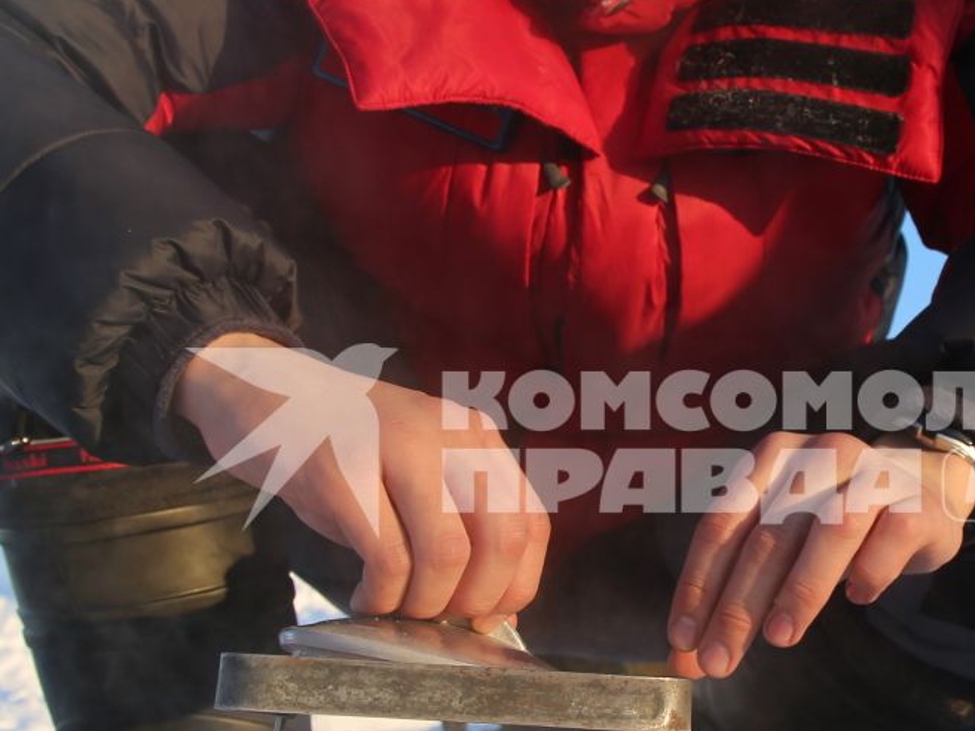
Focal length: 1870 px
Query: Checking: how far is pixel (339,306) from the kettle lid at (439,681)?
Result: roughly 59.7 cm
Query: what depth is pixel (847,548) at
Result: roughly 85.3 cm
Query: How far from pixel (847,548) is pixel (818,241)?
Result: roughly 44.2 cm
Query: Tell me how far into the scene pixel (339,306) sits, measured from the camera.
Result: roughly 127.1 cm
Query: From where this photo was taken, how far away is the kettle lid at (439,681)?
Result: roughly 72.5 cm
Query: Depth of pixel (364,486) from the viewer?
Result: roughly 81.6 cm
